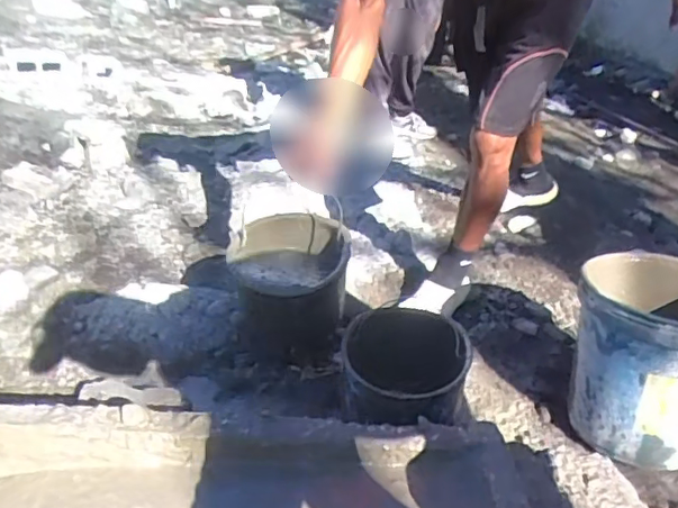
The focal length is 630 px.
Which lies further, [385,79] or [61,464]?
[385,79]

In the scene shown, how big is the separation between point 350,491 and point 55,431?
1.322 ft

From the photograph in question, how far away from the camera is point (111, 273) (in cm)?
174.8

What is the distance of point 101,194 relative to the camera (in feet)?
7.38

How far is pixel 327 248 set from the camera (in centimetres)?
137.9

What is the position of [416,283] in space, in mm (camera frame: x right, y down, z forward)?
(223, 85, 1810)

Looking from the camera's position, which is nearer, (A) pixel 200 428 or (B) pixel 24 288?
(A) pixel 200 428

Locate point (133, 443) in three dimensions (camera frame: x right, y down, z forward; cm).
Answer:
(-27.8, 25.7, 87.6)

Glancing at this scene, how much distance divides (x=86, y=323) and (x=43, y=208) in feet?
2.39

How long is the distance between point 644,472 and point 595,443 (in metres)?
0.10

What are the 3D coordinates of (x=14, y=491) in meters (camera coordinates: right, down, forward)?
(-0.418, 0.307, 0.841)

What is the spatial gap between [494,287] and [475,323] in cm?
22.8

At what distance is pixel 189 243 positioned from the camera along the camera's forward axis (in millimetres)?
1971

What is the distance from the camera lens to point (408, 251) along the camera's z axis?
196.1cm

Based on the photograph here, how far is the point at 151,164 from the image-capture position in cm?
264.2

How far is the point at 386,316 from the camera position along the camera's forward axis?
4.143 feet

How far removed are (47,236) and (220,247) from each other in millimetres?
505

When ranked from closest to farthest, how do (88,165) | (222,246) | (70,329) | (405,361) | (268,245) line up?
(405,361), (268,245), (70,329), (222,246), (88,165)

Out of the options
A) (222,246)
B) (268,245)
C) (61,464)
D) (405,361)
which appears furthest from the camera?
(222,246)

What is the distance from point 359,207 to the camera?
2211mm

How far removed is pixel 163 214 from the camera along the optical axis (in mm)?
2155

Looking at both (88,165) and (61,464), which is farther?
(88,165)

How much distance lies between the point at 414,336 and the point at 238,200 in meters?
1.22
